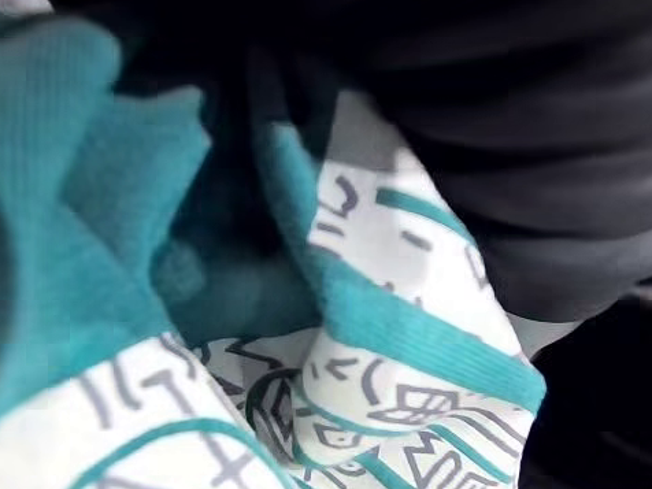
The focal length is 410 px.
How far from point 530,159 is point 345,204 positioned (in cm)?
3.0

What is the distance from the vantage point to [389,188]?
0.066 metres

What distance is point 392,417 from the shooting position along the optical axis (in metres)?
0.065

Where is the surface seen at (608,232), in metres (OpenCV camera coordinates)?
(0.048, -0.002, 0.069)

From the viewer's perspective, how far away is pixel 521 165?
0.218 feet

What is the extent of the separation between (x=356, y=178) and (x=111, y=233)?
35 millimetres

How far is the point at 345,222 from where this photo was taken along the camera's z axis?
62mm

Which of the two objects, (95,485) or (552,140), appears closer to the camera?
(95,485)

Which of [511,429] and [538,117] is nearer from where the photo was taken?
[538,117]

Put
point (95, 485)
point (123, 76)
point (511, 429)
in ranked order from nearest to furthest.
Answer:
point (95, 485)
point (123, 76)
point (511, 429)

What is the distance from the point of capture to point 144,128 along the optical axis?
5.2 centimetres

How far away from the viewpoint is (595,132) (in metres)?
0.061

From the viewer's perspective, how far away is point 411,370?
0.195 feet

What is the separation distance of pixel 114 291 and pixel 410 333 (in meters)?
0.039

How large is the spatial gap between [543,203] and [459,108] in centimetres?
2.5

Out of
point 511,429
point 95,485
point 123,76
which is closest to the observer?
point 95,485

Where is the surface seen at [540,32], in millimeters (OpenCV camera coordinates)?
(25, -24, 50)

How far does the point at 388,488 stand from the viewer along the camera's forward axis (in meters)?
0.089

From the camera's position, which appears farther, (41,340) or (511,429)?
(511,429)

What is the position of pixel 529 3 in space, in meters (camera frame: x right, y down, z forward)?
(0.022, -0.026, 0.047)

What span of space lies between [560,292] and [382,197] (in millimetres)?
41

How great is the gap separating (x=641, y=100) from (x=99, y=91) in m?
0.066

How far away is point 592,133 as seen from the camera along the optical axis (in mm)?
62
